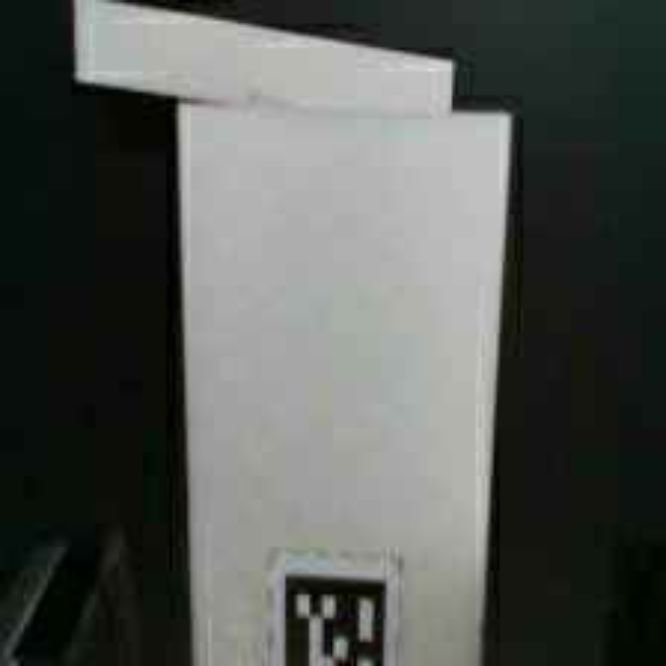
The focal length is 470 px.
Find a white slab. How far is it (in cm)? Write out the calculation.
Location: (129, 46)
Edge pixels: (75, 38), (451, 100)
Size in the image = sqrt((451 - 75)^2 + (100 - 38)^2) = 381 px
True size ≈ 17.0 cm
Distance from the camera = focal length * true size / size in the image = 470 * 17.0 / 381 = 21.0 cm
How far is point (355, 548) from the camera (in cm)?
9.1
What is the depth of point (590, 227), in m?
0.260
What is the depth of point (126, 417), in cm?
25.7
